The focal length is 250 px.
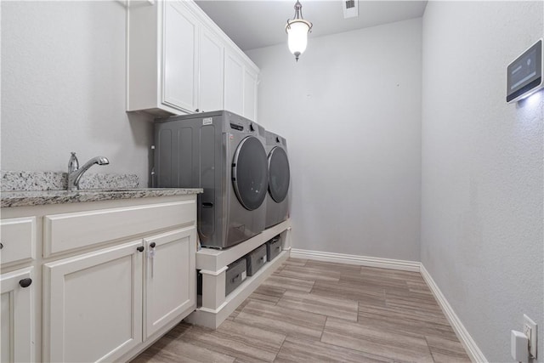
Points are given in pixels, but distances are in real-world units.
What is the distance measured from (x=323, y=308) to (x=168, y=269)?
1124 millimetres

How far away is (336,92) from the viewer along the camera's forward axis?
2.84 meters

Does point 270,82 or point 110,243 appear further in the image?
point 270,82

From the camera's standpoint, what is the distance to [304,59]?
9.73 ft

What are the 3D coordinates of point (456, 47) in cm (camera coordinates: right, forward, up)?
(119, 159, 86)

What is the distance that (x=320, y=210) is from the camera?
9.50 feet

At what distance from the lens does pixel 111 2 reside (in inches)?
65.0

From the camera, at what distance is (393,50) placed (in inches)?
104

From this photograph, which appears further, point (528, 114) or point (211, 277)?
point (211, 277)

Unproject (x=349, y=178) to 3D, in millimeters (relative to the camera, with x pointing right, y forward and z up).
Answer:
(873, 2785, 29)

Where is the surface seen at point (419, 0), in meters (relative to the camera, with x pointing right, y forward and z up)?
(1.37, 2.31, 1.69)

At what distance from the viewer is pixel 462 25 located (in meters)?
1.49

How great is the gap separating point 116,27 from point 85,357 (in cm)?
190

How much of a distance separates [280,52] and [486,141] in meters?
2.53

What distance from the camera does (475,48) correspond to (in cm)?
132

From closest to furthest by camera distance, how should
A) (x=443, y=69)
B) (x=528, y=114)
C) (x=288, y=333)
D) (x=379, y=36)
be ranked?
(x=528, y=114)
(x=288, y=333)
(x=443, y=69)
(x=379, y=36)

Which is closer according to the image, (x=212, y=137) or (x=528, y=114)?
(x=528, y=114)

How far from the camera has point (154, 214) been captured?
1.28 m

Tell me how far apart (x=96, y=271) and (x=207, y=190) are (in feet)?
2.54

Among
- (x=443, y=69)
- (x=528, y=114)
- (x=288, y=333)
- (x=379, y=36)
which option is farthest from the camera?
(x=379, y=36)

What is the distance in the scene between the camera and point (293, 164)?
3014 millimetres

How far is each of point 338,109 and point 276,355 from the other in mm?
2427

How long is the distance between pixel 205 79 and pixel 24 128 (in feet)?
4.15
